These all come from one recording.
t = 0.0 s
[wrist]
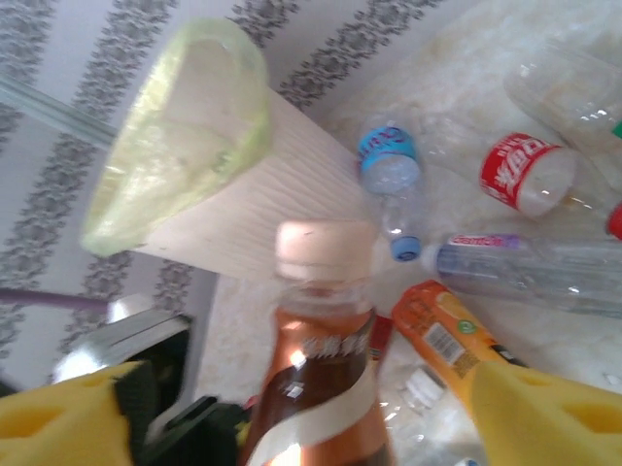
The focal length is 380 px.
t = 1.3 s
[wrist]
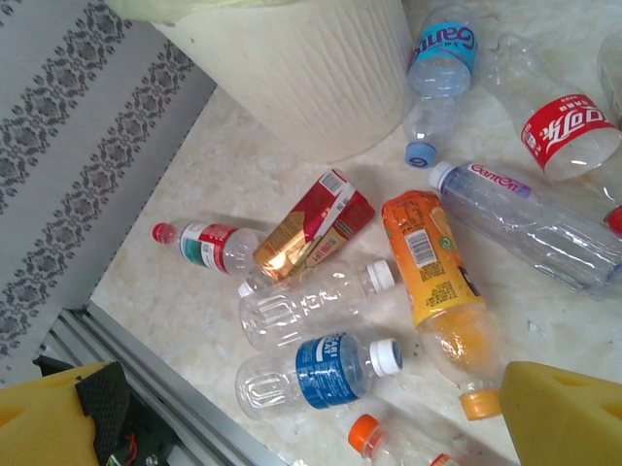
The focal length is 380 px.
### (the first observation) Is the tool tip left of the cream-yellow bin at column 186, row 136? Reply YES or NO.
NO

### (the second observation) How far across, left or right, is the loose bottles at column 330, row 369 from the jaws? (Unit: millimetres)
Right: 17 mm

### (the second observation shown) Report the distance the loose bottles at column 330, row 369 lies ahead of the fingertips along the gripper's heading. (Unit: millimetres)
181 mm

